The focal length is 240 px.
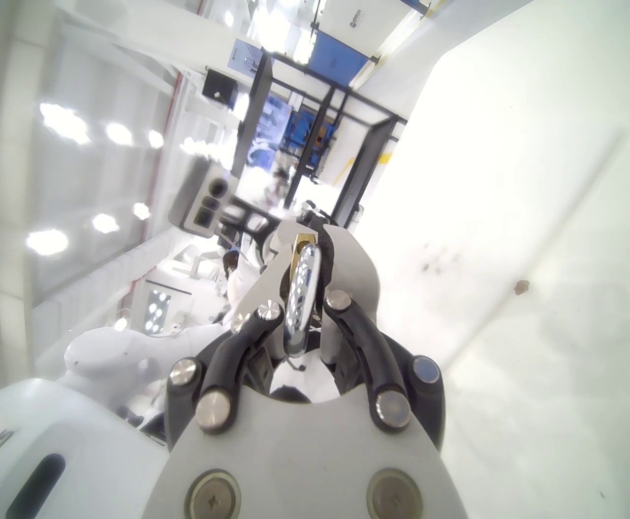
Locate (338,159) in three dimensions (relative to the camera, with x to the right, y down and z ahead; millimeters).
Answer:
(573, -1724, 4430)

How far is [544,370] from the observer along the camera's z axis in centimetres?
16.3

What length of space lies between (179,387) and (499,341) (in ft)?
0.823

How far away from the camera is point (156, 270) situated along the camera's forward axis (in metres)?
5.537

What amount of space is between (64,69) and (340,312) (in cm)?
471.2

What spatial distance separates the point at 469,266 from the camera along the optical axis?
25.8cm

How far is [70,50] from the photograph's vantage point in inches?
105.75

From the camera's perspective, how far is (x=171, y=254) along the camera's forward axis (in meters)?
5.848

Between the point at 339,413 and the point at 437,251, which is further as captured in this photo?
the point at 437,251

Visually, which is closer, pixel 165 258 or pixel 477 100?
pixel 477 100

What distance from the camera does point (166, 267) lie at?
5610mm

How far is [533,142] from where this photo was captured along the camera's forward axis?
0.744 feet

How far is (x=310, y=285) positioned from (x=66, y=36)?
4.761 metres

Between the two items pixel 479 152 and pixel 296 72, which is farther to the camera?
pixel 296 72

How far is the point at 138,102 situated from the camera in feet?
12.957

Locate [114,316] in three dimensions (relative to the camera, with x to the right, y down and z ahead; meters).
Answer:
(-4.045, 1.353, 4.883)

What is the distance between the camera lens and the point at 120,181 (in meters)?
4.155

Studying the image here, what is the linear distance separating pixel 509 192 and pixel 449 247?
0.286 ft

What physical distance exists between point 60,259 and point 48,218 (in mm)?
733

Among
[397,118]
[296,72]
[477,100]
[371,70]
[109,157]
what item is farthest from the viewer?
[371,70]

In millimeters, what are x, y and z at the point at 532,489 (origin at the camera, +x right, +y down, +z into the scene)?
(156, 164, 139)

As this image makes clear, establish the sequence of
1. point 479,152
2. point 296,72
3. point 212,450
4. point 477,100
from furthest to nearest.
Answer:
point 296,72
point 477,100
point 479,152
point 212,450

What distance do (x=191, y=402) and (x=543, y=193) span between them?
0.301 m
